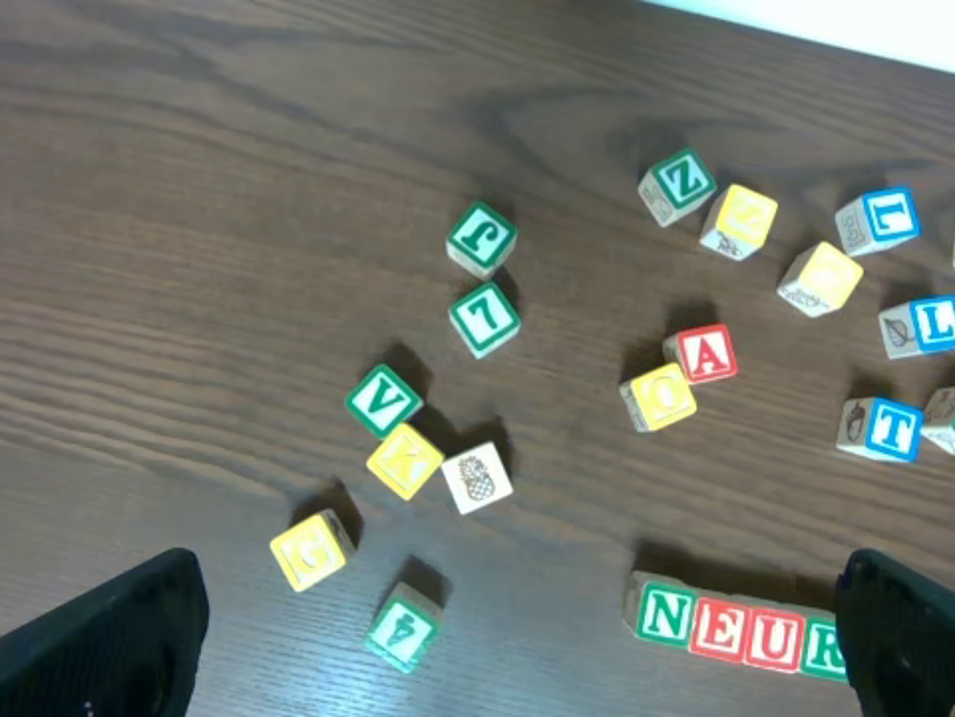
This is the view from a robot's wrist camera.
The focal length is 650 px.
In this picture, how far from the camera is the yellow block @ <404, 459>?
About 34.3 cm
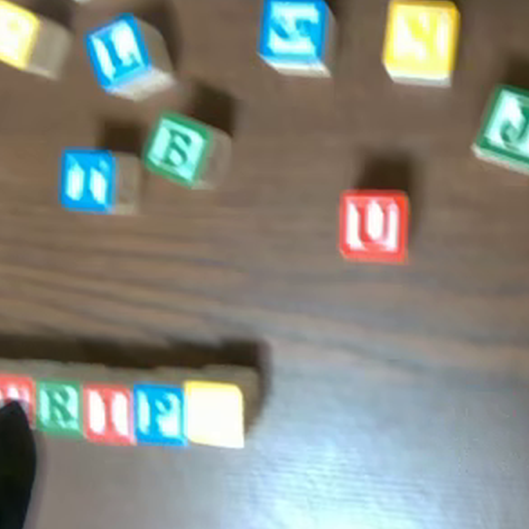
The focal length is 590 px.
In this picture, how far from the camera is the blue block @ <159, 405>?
About 30.6 cm
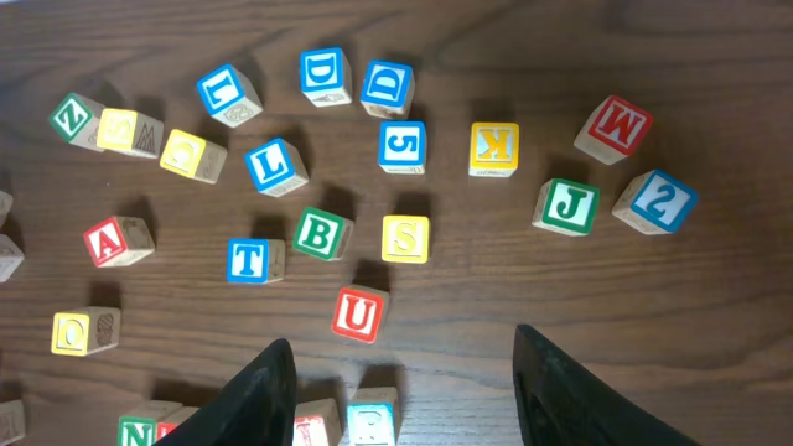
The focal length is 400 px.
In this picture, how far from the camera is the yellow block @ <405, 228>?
About 26.4 cm
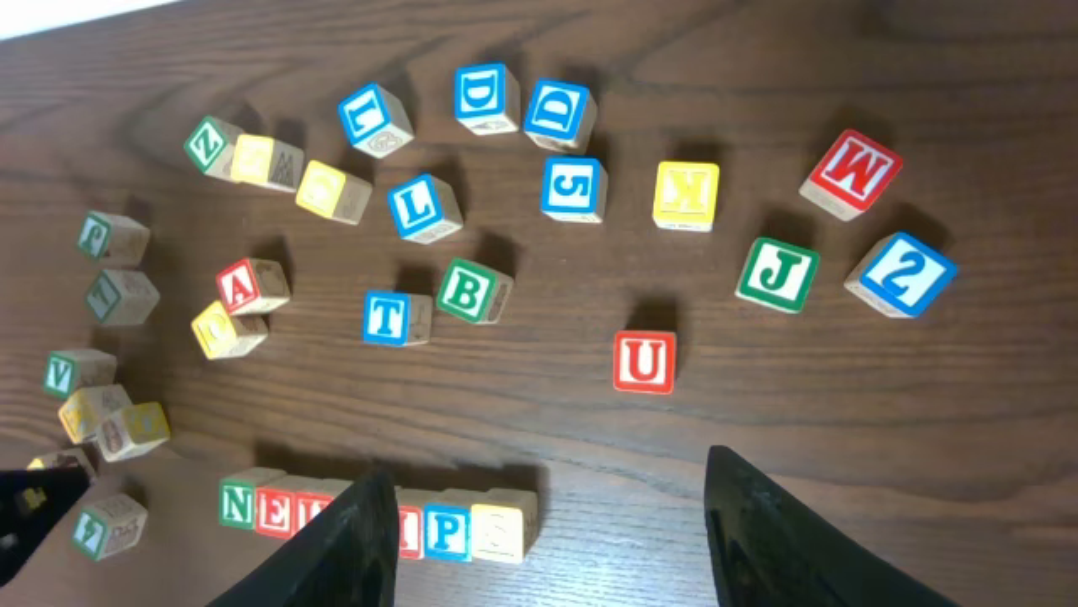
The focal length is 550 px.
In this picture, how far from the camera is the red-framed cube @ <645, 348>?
About 28.1 cm
